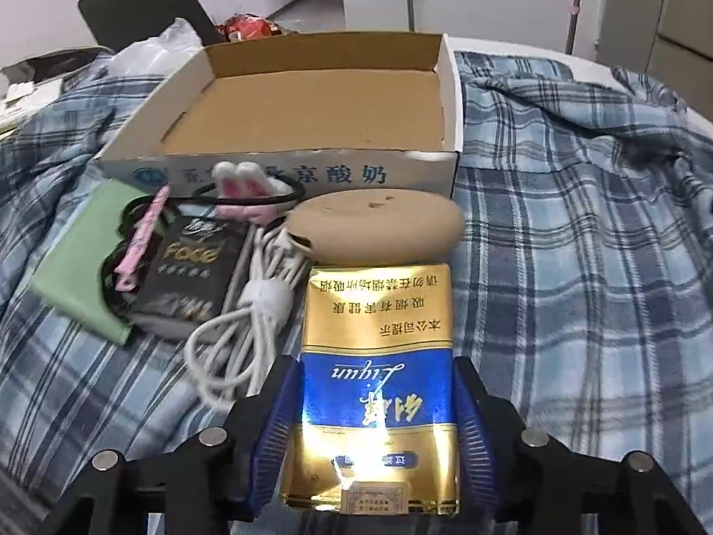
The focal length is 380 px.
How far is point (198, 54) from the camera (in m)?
0.298
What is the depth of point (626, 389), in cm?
13.7
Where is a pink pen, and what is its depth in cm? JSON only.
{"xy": [126, 269], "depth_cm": 16.2}
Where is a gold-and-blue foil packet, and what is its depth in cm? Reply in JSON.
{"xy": [375, 446], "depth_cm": 10.2}
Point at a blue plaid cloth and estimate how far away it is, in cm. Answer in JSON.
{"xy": [627, 299], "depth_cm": 16.6}
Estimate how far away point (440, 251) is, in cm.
14.2
